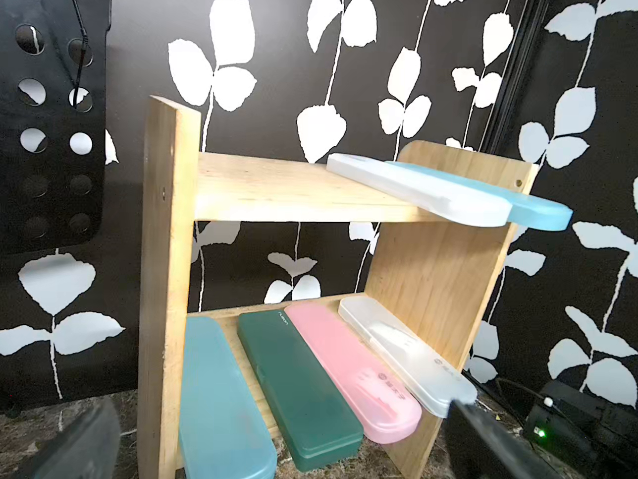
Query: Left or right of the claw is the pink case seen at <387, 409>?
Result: right
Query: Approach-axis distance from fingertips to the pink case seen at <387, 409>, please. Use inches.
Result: 6.7
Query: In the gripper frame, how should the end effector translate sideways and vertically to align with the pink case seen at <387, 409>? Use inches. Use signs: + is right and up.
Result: (4.2, -8.8)
